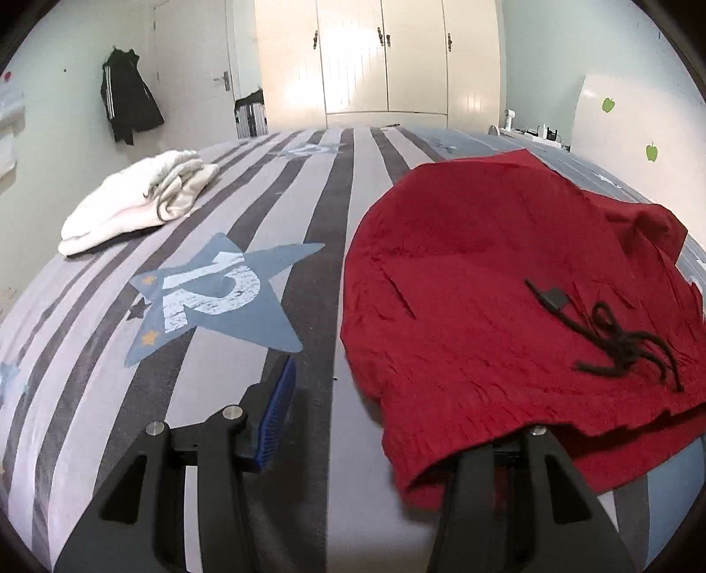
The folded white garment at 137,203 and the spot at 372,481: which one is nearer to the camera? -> The spot at 372,481, I think.
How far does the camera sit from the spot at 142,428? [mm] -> The spot at 142,428 sits about 111 millimetres away.
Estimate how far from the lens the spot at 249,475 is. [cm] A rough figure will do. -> 10 centimetres, roughly.
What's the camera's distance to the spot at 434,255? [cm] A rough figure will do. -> Roughly 19 centimetres from the viewpoint.
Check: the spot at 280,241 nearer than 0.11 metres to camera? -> No.
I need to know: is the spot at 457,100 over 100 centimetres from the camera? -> Yes.
